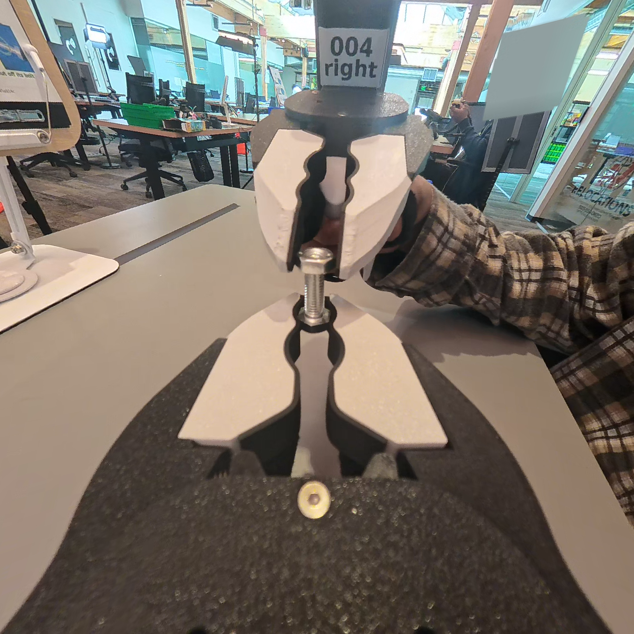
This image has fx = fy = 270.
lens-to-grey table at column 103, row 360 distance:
25.7 centimetres
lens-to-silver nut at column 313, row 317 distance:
11.3 centimetres
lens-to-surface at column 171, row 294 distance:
34.9 centimetres
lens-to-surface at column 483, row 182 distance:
165.6 centimetres
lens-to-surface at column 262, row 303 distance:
35.1 centimetres
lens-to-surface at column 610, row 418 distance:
27.3 centimetres
